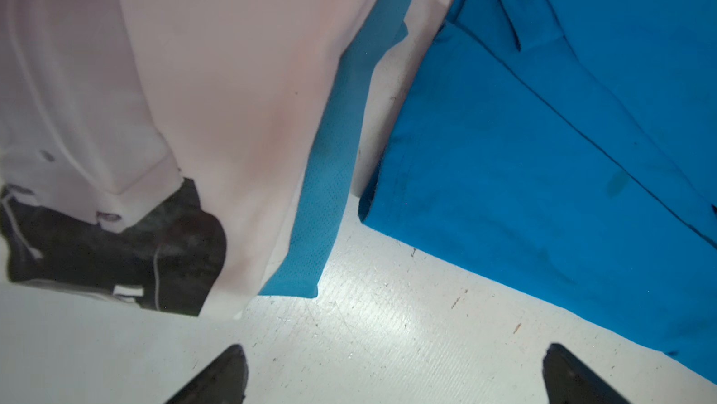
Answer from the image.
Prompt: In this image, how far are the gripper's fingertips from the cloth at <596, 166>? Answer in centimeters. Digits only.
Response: 21

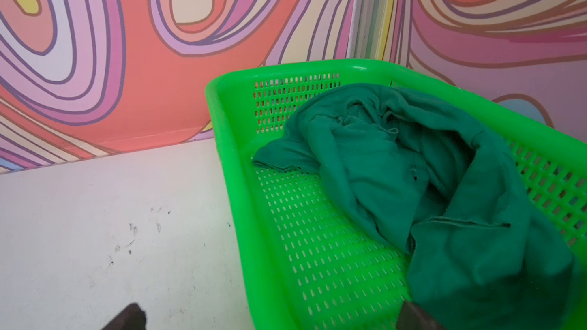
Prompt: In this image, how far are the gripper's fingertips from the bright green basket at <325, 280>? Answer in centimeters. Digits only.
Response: 14

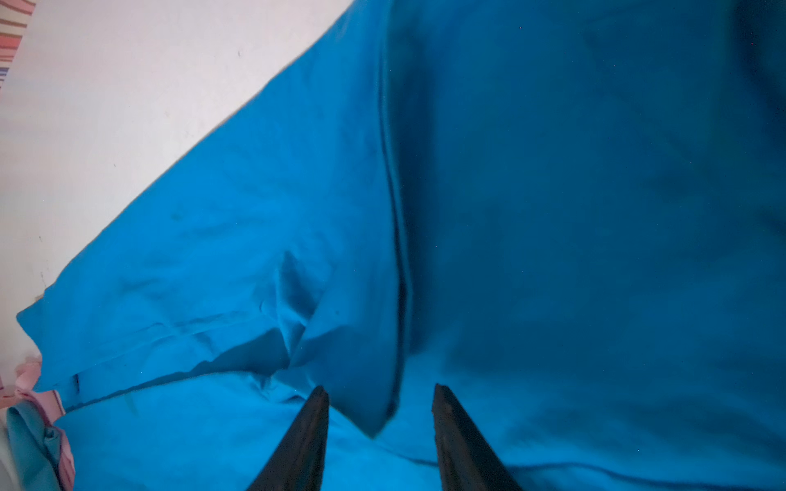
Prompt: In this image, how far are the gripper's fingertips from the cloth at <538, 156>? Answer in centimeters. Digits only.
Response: 10

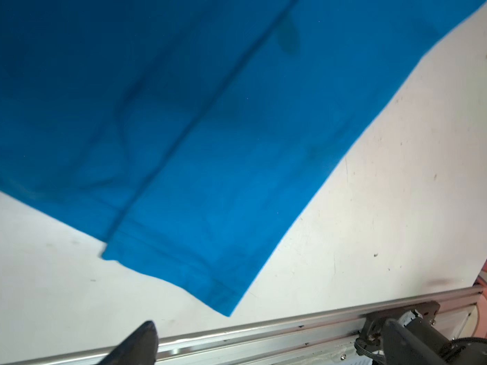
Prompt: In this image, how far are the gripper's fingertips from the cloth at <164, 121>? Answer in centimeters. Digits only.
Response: 13

